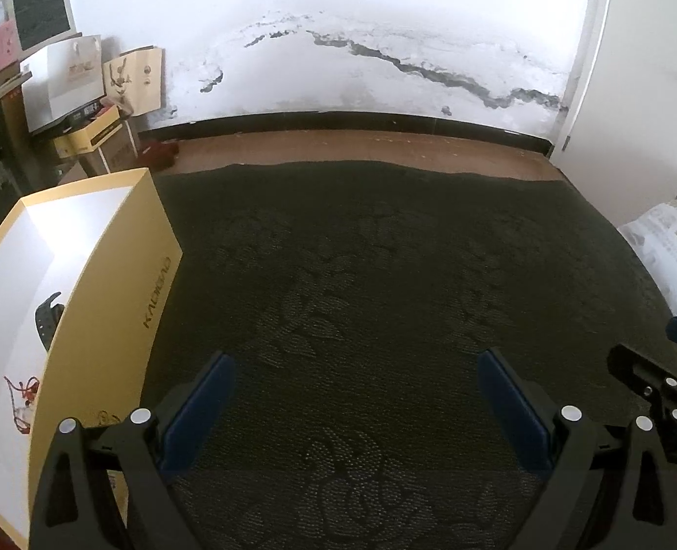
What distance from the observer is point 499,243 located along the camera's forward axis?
31.8 centimetres

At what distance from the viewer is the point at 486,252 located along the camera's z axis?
1.008 ft

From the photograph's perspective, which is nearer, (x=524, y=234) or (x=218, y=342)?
(x=218, y=342)

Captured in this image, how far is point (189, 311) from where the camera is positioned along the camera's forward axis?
0.821 feet

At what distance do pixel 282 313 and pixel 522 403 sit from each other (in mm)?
210

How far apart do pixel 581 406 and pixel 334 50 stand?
1529mm

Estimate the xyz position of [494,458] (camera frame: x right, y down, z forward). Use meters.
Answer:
(0.116, 0.141, 0.175)

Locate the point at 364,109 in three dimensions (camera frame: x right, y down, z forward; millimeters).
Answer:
(125, -850, 1377)

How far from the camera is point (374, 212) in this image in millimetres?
341

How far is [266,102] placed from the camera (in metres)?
1.319

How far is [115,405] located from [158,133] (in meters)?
1.730

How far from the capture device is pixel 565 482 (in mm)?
38

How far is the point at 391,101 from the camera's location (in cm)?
133.8

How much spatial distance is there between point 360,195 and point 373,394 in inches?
9.44

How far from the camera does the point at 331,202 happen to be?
35.2 cm

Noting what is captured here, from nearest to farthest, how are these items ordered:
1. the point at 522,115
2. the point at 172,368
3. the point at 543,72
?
the point at 172,368
the point at 543,72
the point at 522,115

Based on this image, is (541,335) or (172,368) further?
(541,335)

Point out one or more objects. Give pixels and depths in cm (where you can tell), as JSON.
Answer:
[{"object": "brown floor strip", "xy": [351, 150], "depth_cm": 132.0}, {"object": "dark patterned cloth", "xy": [376, 302], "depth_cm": 26.4}, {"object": "white door", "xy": [655, 71]}]
